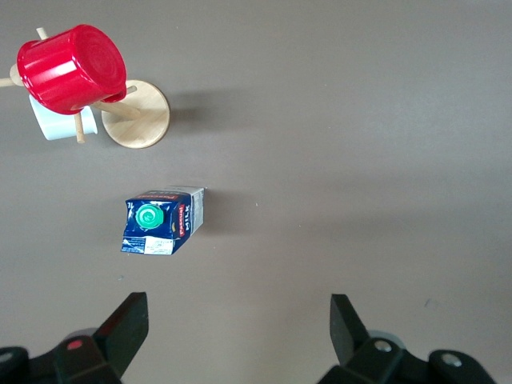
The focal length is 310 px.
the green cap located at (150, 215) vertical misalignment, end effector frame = up: 1.5 cm
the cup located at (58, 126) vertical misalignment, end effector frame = up: 13.5 cm
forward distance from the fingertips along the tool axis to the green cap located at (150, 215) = 24.2 cm
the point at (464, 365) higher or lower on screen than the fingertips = lower
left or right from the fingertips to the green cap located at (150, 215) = left
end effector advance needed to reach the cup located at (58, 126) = 27.5 cm
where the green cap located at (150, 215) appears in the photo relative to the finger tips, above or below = above
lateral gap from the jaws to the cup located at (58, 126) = left: 26.9 cm
